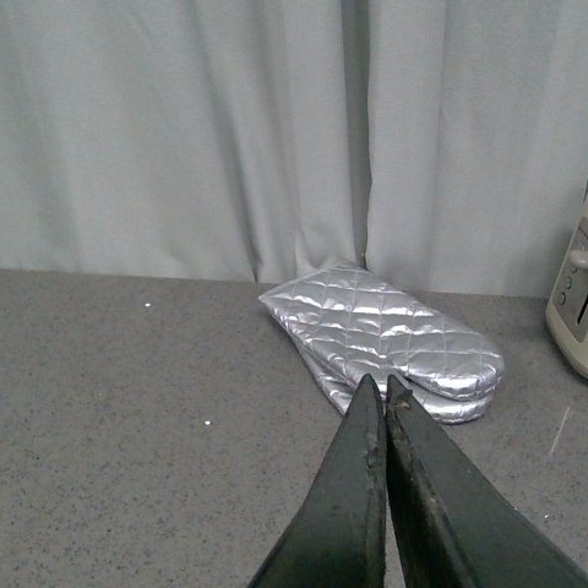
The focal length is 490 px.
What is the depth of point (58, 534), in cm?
36.6
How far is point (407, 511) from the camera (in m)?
0.078
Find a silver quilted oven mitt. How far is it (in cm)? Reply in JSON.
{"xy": [352, 325], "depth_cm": 55.6}
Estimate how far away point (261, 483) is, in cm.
41.1
